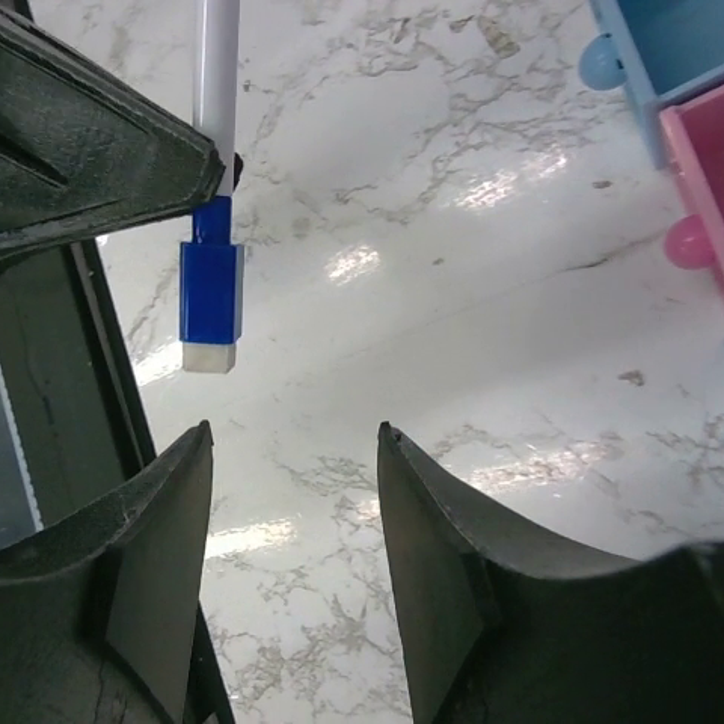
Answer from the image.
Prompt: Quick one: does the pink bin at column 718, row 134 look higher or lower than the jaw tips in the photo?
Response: higher

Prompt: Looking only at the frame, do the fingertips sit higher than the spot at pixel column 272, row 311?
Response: no

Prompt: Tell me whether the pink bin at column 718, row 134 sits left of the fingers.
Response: no

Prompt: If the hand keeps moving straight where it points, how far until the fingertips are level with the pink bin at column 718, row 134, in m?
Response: approx. 0.126m

